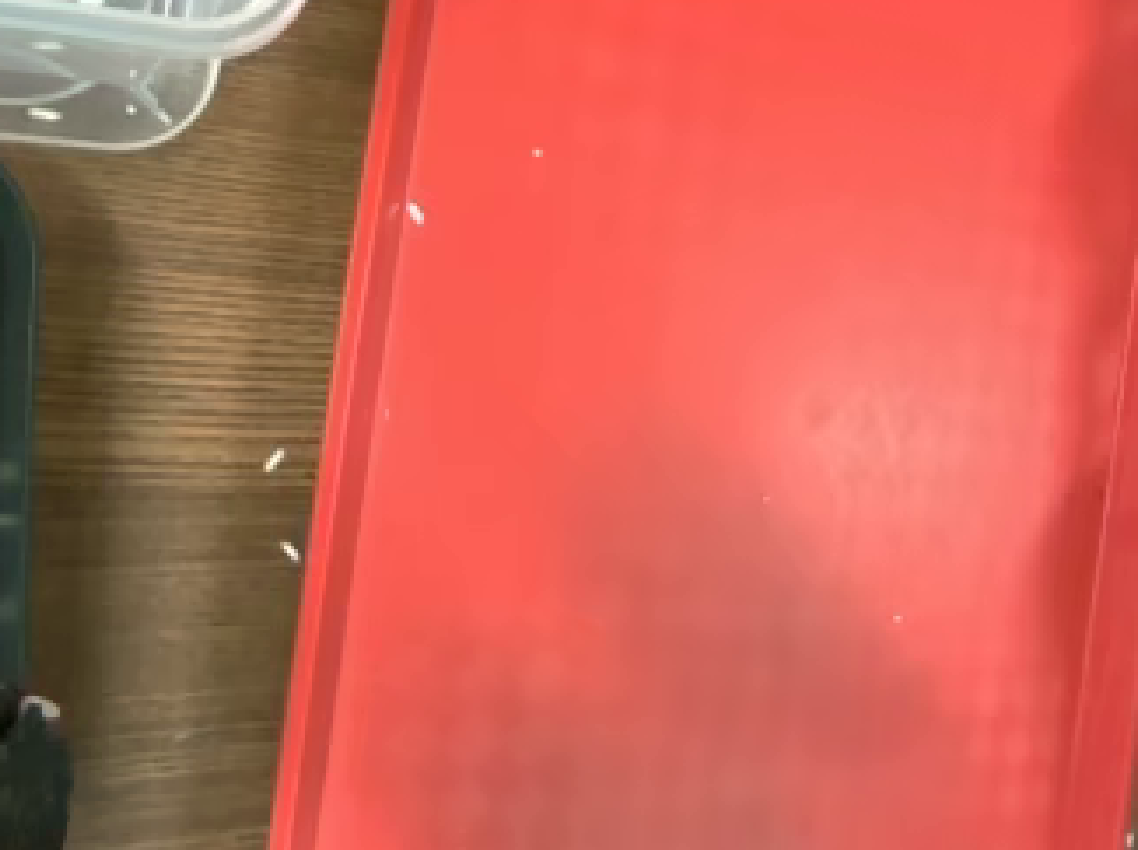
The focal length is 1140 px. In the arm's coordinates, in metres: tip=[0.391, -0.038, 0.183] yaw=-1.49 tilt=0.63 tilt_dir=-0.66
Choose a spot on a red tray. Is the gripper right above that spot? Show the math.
Red tray: pixel (758, 379)
Spot straight below the gripper: (241, 476)
Error right in the image ≈ 0.145 m
Error up in the image ≈ 0.022 m
Image right, in the arm's axes = (cos(yaw), sin(yaw)) = (cos(-1.49), sin(-1.49)) = (0.081, -0.997)
Image up, in the arm's axes = (-sin(yaw), cos(yaw)) = (0.997, 0.081)
Move = error right * image right + error up * image up = 0.145 * (0.081, -0.997) + 0.022 * (0.997, 0.081) = (0.034, -0.143) m
New position = tip + move = (0.391, -0.038) + (0.034, -0.143) = (0.425, -0.181) m
Length of the move = sqrt(0.034^2 + (-0.143)^2) = 0.147 m
Lined up (within 0.02 m)? 0.147 >= 0.02, so no
